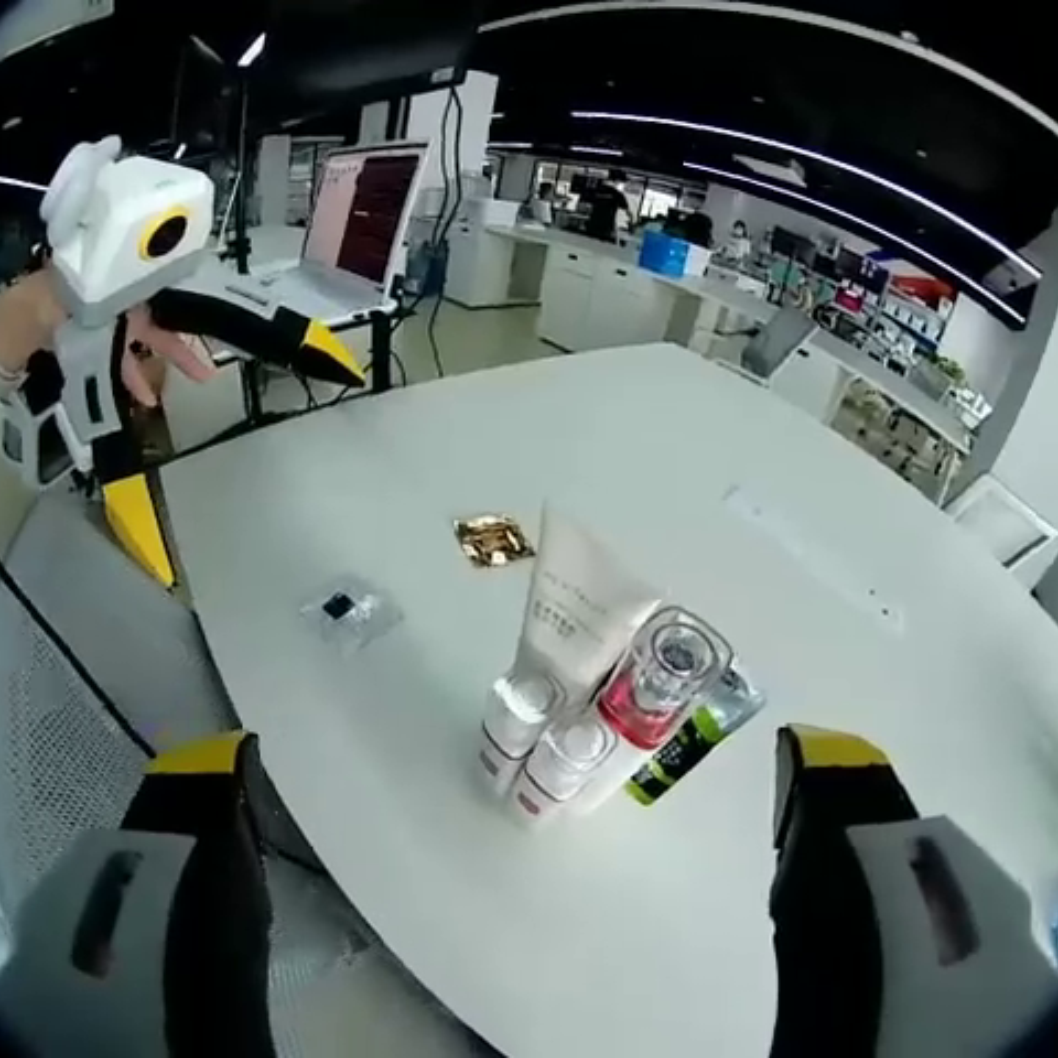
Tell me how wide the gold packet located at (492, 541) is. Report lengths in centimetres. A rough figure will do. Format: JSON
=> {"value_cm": 6}
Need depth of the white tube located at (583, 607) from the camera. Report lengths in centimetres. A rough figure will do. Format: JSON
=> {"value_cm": 19}
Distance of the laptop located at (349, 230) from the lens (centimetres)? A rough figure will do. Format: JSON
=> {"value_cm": 58}
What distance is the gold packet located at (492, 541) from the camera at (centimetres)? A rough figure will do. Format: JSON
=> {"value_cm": 44}
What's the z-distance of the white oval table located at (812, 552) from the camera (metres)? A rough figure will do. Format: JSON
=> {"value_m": 0.51}
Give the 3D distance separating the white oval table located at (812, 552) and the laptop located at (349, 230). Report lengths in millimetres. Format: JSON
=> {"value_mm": 806}
